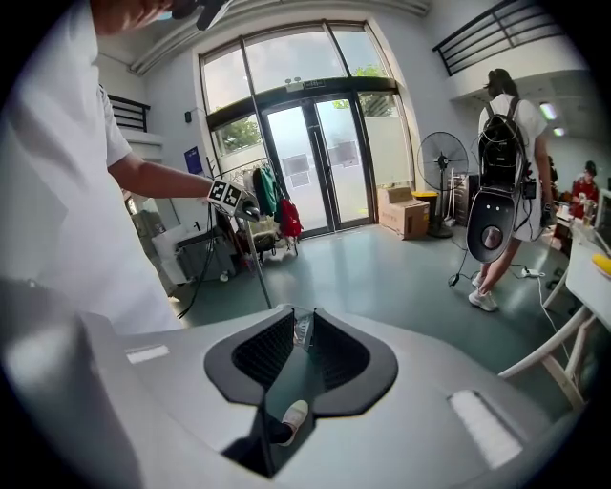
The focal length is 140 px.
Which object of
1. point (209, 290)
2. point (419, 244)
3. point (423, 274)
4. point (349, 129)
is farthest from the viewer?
point (349, 129)

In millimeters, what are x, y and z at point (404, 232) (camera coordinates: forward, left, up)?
(1769, -1350, 61)

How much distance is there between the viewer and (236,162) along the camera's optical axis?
2.20m

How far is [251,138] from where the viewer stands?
2066 millimetres

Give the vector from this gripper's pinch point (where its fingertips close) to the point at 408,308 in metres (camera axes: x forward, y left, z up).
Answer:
(0.804, -0.791, -0.498)

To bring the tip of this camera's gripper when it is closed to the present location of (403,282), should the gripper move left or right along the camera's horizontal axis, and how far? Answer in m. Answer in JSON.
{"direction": "right", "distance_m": 0.909}

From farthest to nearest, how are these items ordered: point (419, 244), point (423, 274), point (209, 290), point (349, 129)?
point (349, 129) > point (209, 290) > point (419, 244) > point (423, 274)

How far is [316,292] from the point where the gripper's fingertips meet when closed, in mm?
1368

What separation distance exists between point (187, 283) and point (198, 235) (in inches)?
40.71

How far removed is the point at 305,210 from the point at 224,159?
1699 mm

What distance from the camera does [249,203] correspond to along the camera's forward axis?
461mm

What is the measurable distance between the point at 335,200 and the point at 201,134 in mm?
2474

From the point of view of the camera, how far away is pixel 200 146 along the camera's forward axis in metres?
1.79

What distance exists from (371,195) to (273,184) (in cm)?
165.7

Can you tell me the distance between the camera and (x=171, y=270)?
2.12 meters

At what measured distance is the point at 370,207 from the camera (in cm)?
245.2

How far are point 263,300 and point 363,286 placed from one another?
1.02 m

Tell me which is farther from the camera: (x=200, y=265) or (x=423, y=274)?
(x=200, y=265)

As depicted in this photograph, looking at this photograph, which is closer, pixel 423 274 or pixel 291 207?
pixel 423 274

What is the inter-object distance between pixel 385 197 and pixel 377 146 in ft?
3.02

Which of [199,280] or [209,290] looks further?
[199,280]

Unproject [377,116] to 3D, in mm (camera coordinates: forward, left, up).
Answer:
(1911, -1229, 2048)

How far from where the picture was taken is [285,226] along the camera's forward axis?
2.11m

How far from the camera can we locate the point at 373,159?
7.113 feet

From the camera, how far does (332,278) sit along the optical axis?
151.6 cm

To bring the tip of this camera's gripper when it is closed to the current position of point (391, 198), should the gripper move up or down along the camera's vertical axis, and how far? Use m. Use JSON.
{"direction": "up", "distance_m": 0.634}

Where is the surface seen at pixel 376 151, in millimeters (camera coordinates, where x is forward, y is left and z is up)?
(2115, -1203, 1449)
